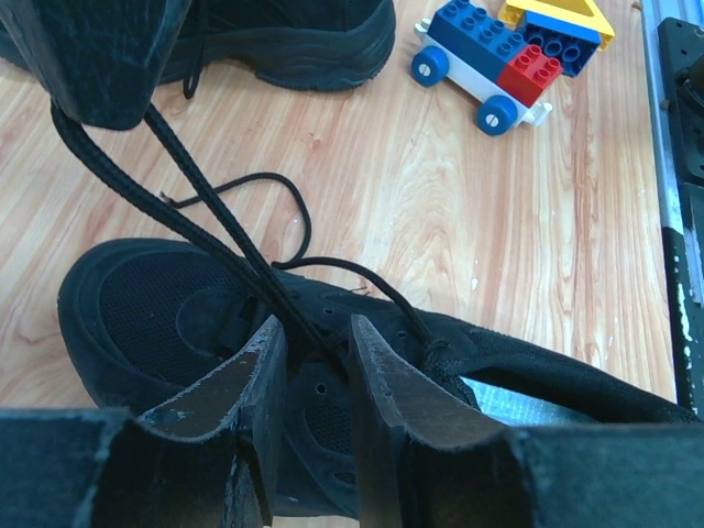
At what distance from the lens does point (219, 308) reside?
19.1 centimetres

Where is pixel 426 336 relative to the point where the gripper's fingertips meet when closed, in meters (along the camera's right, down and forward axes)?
(0.036, 0.007, 0.021)

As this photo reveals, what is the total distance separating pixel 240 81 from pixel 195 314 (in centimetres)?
21.4

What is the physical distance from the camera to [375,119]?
35.0 centimetres

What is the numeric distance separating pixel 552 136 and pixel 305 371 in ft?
0.993

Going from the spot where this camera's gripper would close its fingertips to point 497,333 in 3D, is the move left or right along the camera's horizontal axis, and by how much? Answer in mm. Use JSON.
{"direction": "right", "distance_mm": 67}

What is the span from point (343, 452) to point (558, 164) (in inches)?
11.45

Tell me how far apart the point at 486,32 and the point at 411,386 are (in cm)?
32.4

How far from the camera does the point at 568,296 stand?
0.319 m

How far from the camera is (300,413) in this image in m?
0.178

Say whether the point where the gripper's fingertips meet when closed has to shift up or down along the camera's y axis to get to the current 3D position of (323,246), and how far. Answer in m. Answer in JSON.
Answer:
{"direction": "up", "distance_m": 0.029}

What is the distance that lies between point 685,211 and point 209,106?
366 mm

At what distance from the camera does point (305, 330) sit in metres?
0.174

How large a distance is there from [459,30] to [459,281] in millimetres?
181

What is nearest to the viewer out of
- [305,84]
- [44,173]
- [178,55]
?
[44,173]

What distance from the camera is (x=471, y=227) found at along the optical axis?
1.070 ft

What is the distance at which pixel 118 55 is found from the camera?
6.8 centimetres

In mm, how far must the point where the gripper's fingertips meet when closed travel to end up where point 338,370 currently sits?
33

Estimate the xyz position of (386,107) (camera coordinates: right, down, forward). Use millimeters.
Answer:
(25, -117, 358)

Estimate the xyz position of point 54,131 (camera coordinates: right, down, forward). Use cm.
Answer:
(-18.8, -8.4, 28.8)

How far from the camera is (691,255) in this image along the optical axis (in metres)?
0.361

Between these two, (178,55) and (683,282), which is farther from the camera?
(683,282)

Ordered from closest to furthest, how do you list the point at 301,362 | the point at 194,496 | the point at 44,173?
the point at 194,496, the point at 301,362, the point at 44,173

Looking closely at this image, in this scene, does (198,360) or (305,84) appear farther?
(305,84)

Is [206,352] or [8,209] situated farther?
[8,209]

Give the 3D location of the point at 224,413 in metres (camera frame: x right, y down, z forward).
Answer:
(-0.020, 0.024, 0.074)

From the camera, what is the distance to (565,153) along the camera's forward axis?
1.238 ft
